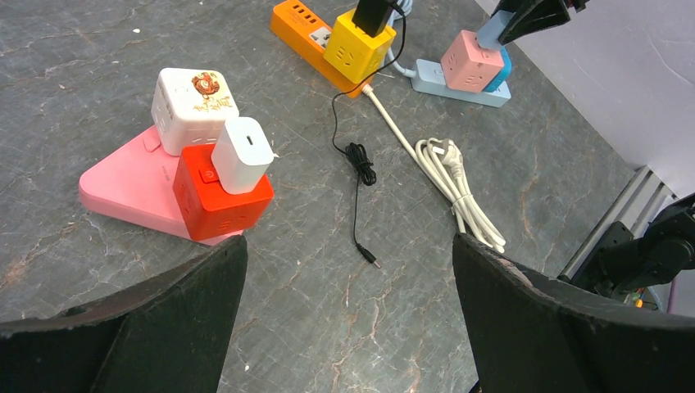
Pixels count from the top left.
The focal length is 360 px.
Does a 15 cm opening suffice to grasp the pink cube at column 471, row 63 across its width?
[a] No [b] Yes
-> b
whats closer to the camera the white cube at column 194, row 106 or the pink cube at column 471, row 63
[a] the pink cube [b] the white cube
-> b
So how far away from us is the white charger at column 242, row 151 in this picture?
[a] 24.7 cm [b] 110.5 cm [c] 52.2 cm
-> a
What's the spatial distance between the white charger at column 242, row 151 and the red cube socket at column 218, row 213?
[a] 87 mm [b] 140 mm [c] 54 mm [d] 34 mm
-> c
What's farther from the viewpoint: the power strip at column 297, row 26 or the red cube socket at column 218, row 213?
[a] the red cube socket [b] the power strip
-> b
